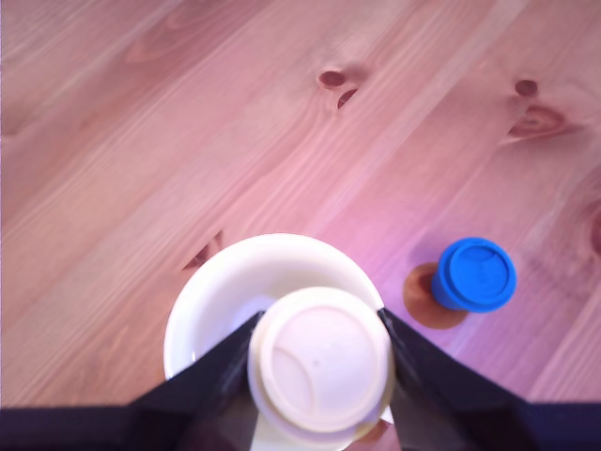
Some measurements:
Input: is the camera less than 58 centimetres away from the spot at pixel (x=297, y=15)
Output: Yes.
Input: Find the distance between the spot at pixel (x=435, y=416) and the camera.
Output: 8.0 centimetres.
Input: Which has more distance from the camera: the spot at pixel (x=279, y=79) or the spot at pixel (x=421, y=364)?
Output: The spot at pixel (x=279, y=79).
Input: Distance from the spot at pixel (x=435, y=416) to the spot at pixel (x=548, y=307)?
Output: 19.5 centimetres.
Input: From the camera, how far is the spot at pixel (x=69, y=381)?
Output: 22.2 centimetres.
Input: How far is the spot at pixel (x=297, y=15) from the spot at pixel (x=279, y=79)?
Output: 5.5 centimetres.
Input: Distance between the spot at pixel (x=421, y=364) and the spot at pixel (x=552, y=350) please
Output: 18.2 centimetres.
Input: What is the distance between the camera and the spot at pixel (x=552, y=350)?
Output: 23.1 centimetres.
